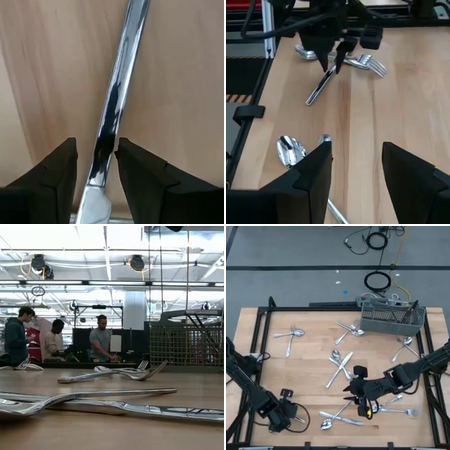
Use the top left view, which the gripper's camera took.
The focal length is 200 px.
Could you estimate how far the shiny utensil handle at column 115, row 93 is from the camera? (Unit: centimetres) 12.0 cm.
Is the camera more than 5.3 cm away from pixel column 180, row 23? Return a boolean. True
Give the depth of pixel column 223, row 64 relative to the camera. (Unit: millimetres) 131 mm.
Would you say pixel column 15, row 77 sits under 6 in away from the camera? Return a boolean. True
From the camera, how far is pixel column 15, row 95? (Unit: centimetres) 10.9 cm.
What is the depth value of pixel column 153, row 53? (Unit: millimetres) 123 mm.
